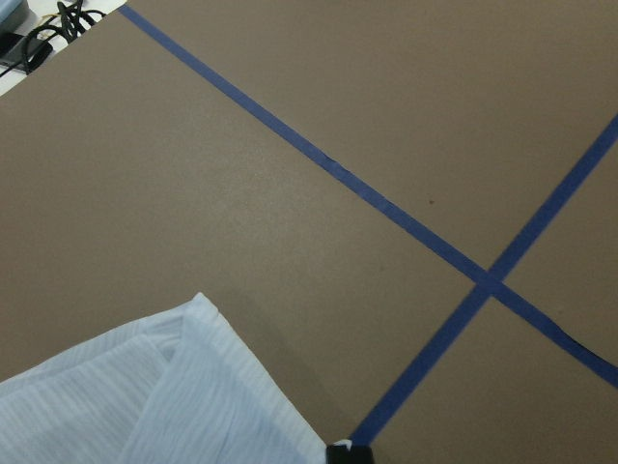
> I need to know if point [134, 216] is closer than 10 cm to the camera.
No.
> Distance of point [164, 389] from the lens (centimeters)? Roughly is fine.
26 cm, roughly.
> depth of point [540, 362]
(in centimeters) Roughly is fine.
Maybe 24 cm.
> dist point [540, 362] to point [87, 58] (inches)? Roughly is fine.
Close to 17 in.
